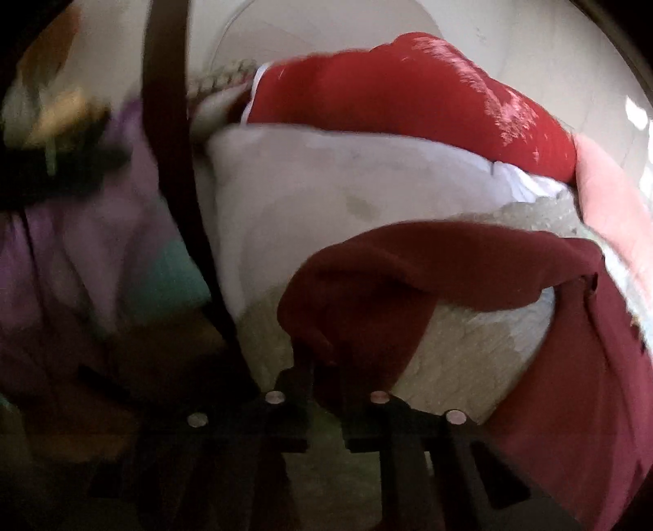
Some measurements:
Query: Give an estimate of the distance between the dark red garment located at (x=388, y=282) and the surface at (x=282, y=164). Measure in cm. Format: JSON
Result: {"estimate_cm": 18.7}
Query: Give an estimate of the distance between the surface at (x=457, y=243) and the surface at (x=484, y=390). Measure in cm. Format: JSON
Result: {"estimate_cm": 10.3}
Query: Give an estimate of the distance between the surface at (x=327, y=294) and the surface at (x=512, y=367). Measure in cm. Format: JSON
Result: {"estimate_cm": 14.3}
